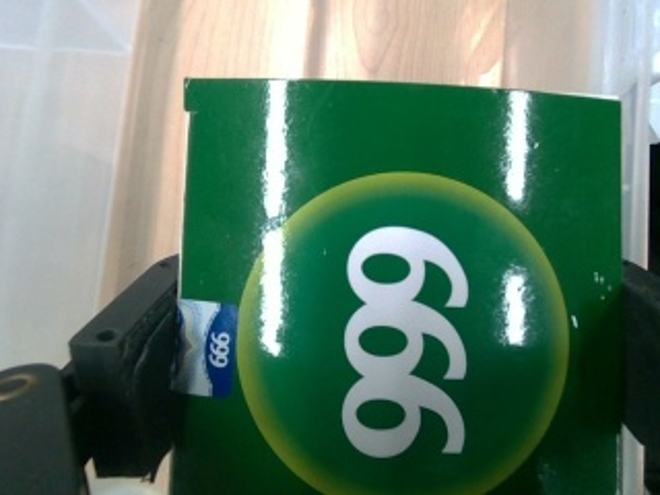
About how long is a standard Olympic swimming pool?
A standard Olympic swimming pool is 50 metres long.
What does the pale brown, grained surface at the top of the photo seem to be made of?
It seems to be made of wood, or something with a wood-look finish.
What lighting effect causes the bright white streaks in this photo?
Glare from reflected light
The spot at pixel [112, 283] and the glossy green box at [399, 300]: which one is nearer to the camera?
the glossy green box at [399, 300]
Looking at this photo, what's the depth of the spot at pixel [444, 56]? No need to be exact.
about 218 mm
I'm wondering how far the spot at pixel [496, 209] is from the glossy green box at [399, 300]. No need to be exact.
about 22 mm
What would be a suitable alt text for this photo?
A green box with a round emblem and white digits is held between black gripper fingers.
